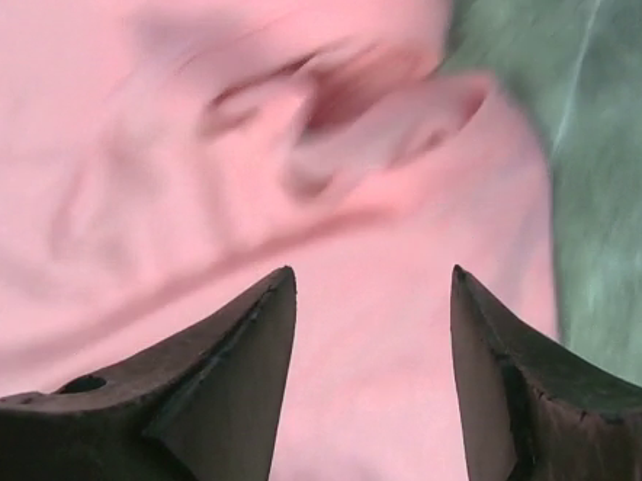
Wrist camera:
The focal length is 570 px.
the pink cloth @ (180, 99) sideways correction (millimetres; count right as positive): -76
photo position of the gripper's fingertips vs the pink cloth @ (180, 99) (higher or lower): lower
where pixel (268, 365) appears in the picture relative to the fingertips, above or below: below
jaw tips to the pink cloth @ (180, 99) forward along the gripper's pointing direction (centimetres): 9
